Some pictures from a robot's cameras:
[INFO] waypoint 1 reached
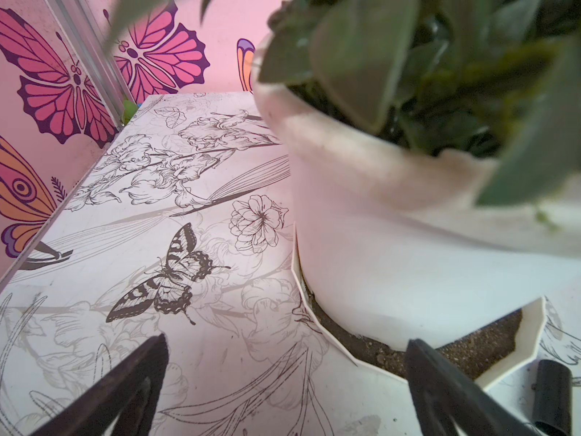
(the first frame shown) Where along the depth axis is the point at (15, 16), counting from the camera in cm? 26.3 centimetres
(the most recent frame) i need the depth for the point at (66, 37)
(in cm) 32.3 centimetres
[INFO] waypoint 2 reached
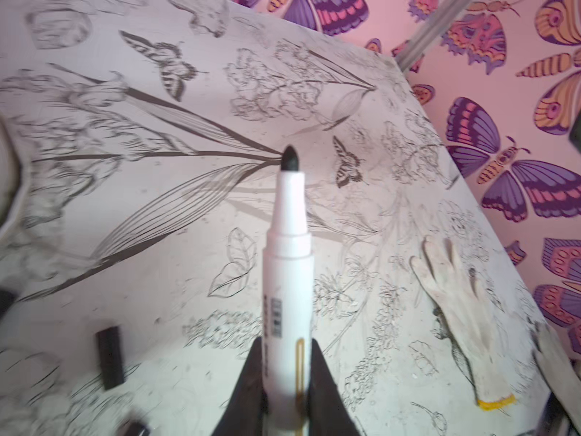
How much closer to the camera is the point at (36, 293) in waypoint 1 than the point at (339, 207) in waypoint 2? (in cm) 13.8 centimetres
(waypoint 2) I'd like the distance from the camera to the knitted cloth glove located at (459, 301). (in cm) 36.7 centimetres
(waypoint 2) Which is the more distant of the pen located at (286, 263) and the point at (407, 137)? The point at (407, 137)
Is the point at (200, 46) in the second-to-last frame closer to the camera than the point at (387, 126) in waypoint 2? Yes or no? Yes
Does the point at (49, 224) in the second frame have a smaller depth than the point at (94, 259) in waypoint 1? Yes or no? Yes
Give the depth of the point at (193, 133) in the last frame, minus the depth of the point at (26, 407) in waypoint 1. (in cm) 11.5 centimetres
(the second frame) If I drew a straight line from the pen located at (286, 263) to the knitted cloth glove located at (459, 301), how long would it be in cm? 40.9 centimetres
